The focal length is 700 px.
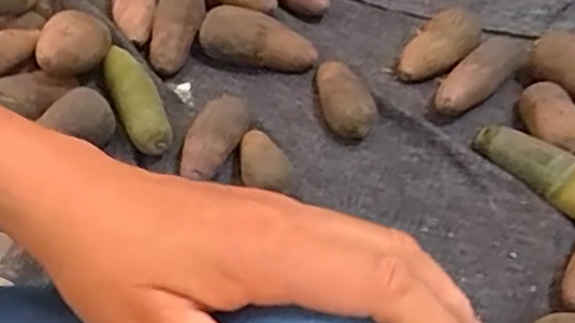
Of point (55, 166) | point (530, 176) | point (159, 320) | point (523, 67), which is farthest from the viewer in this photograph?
point (523, 67)

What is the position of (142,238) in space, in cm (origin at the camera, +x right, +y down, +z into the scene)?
(-4.3, 2.3, 20.5)

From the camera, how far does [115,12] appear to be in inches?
40.68

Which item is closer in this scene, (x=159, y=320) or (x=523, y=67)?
(x=159, y=320)

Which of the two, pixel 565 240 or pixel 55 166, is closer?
pixel 55 166

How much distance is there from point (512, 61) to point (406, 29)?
0.532 feet

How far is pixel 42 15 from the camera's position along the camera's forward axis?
3.150 ft

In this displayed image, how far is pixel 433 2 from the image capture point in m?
1.170

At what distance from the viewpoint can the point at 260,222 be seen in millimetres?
212

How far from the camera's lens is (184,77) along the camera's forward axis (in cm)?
99.3

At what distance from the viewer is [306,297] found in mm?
209

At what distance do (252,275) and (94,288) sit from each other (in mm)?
49

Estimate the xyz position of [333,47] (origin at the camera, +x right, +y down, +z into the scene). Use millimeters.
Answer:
(68, -172, 1102)

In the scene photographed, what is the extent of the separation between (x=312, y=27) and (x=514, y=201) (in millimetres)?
403

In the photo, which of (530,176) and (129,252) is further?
(530,176)

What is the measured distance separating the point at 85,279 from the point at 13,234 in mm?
45

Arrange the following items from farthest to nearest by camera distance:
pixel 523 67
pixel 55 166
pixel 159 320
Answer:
pixel 523 67, pixel 55 166, pixel 159 320

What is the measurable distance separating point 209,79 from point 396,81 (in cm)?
26.9

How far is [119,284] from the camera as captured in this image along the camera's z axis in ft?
0.660

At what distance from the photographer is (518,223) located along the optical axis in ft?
2.968

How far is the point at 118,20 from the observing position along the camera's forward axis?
1.026 meters

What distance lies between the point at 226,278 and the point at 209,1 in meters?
0.902

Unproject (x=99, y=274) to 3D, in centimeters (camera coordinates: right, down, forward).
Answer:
(-5.7, 3.4, 20.6)
